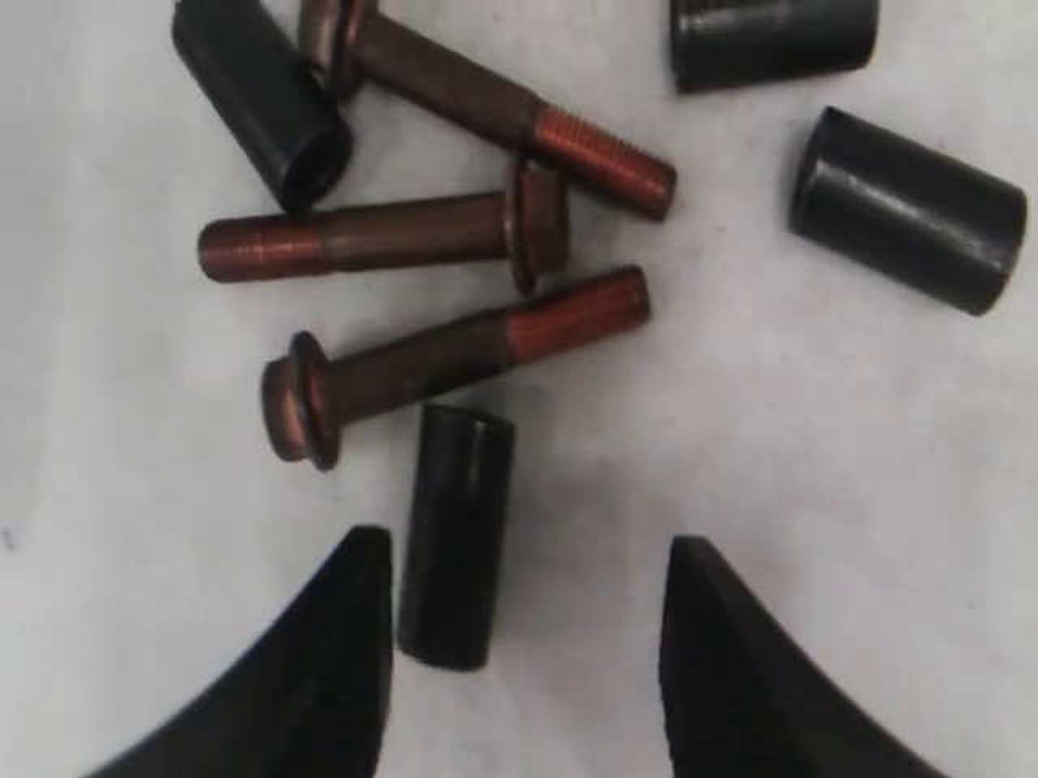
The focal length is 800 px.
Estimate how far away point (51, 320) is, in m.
0.159
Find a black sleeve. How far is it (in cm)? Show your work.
Location: (458, 537)
Opposite edges: (439, 667), (470, 408)
Apparent span = sqrt((470 - 439)^2 + (667 - 408)^2) = 261 px
Real span: about 4.5 cm
Distance from the camera = focal length * real span / apparent span = 800 * 4.5 / 261 = 13.8 cm
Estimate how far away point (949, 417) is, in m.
0.147
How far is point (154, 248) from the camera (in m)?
0.159
